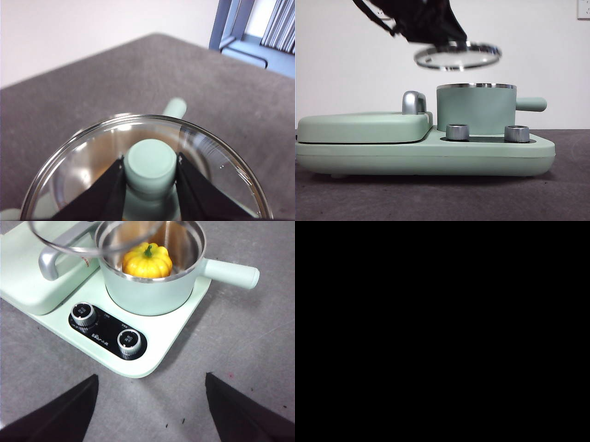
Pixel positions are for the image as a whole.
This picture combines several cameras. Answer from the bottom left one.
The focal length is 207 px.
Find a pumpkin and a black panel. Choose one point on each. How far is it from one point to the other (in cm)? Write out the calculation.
Pumpkin: at (147, 262), depth ≈ 32.0 cm
Black panel: at (108, 332), depth ≈ 31.5 cm
Difference in the image plane ≈ 12.3 cm
Depth difference = 32.0 - 31.5 = 0.5 cm
Straight-line distance = √(difference in the image plane² + depth difference²) = √(12.3² + 0.5²) = 12.3 cm
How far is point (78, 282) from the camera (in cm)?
34.9
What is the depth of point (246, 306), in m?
0.414
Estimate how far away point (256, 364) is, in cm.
35.6
